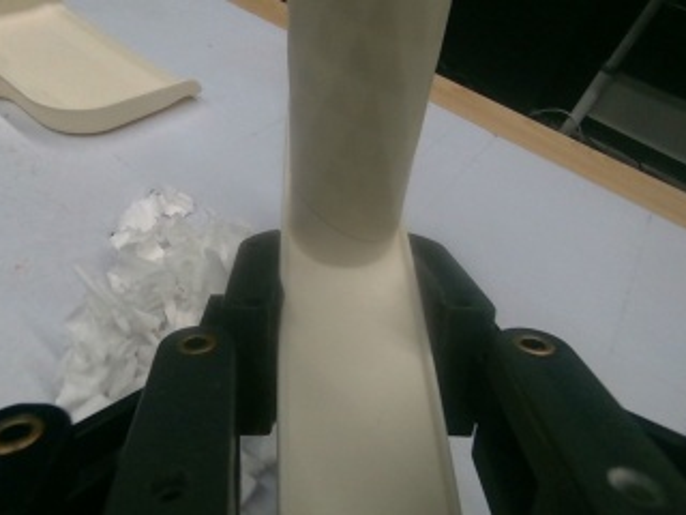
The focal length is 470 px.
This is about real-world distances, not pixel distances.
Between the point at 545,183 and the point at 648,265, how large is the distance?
83 mm

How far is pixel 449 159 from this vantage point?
0.337m

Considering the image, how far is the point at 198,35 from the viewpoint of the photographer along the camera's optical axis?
0.386 m

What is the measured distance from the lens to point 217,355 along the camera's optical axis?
0.068 meters

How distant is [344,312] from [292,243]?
19mm

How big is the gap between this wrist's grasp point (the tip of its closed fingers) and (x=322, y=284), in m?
0.021

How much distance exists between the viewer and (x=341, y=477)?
0.069m

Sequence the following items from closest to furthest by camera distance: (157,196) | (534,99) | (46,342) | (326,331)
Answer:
(326,331) < (46,342) < (157,196) < (534,99)

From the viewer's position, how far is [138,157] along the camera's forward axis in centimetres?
26.4

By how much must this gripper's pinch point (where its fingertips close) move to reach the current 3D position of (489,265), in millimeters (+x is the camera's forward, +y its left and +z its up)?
(159, -84, 2)

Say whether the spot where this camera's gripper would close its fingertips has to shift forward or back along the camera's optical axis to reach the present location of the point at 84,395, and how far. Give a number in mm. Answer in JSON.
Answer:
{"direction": "forward", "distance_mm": 54}

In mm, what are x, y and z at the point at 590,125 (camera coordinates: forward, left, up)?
(1536, -773, 415)

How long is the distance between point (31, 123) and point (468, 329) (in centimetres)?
29.2

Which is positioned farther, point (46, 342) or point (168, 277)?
point (168, 277)

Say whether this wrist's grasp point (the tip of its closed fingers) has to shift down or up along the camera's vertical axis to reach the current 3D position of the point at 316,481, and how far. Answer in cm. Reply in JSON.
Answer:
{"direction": "down", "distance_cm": 2.7}

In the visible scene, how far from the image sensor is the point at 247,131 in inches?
12.05

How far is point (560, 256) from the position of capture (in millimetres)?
292

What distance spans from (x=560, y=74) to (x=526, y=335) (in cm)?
167.9

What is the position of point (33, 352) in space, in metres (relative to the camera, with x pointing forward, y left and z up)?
(0.173, 0.122, -0.038)

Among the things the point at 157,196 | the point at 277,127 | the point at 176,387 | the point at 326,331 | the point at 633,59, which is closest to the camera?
the point at 176,387

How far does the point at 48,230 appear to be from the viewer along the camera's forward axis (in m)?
0.214

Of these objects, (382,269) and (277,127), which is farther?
(277,127)

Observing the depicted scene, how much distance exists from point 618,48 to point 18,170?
61.84 inches

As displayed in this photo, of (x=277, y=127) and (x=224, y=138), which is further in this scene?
(x=277, y=127)

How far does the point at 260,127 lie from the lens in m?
0.313

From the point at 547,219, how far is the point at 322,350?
10.67 inches

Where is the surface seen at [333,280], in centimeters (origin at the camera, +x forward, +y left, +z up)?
(9.2, 0.2, -0.4)
